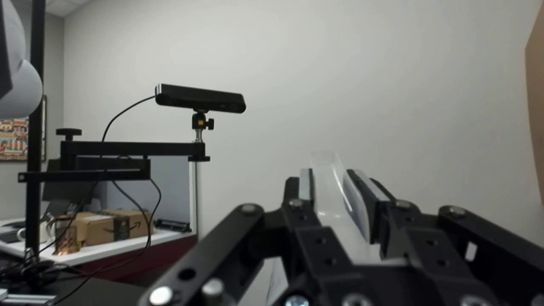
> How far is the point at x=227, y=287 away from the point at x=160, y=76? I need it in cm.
The straight-line distance between the point at x=227, y=287 and the point at x=160, y=76 is 187.0 centimetres.
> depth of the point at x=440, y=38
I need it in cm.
From the lens, the point at x=440, y=38 is about 101.3 centimetres away.
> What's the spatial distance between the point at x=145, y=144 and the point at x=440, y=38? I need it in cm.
The direct distance between the point at x=145, y=144 and the point at x=440, y=38 works out to 96.8 centimetres.
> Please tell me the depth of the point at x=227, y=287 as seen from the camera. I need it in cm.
The point at x=227, y=287 has a depth from the camera of 9.5 centimetres.
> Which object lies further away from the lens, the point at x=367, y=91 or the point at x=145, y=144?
Between the point at x=367, y=91 and the point at x=145, y=144, the greater distance from the camera belongs to the point at x=367, y=91.
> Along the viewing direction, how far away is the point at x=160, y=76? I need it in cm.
The point at x=160, y=76 appears at a camera distance of 178.9 centimetres.
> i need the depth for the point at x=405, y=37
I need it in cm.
The camera's distance to the point at x=405, y=37 comes out to 107.3 centimetres.
